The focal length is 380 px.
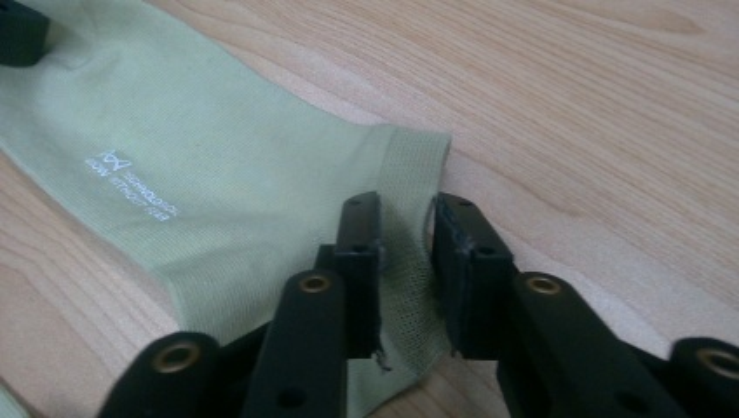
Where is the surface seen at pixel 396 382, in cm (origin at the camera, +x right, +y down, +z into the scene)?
(0.6, 3.9, 8.5)

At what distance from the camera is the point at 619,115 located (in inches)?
5.16

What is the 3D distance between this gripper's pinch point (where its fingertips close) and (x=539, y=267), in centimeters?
4.3

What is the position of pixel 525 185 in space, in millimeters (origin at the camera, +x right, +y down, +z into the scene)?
(51, -7, 122)

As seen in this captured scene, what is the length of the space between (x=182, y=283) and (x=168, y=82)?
0.075m

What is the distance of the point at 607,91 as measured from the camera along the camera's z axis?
0.443 ft

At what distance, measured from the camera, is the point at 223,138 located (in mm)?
115

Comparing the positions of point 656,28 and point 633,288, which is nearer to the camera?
point 633,288

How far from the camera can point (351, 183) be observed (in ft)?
0.335

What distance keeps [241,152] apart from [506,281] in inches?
3.19

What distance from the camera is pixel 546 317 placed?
0.197 ft

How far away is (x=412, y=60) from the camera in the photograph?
0.467 ft

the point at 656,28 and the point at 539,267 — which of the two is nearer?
the point at 539,267

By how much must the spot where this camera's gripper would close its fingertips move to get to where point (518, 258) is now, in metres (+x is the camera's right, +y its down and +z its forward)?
(0.036, 0.009, 0.001)

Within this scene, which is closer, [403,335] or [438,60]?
[403,335]

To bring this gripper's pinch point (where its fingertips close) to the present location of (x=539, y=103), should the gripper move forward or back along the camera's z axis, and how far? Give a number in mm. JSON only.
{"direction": "forward", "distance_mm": 21}

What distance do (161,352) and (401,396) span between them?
0.053 m

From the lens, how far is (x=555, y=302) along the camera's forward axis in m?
0.064

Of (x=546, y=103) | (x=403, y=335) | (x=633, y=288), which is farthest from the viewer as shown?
(x=546, y=103)

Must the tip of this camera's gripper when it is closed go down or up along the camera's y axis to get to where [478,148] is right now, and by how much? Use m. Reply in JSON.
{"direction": "up", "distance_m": 0.027}

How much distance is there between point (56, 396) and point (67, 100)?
0.308 ft

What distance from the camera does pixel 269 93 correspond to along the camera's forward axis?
12.9 centimetres

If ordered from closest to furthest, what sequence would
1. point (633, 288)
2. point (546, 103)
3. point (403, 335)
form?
1. point (403, 335)
2. point (633, 288)
3. point (546, 103)

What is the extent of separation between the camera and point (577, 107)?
133mm

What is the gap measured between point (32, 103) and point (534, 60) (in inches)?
7.06

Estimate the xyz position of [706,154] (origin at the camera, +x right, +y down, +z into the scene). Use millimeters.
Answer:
(112, -18, 125)

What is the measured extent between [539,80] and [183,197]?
0.126m
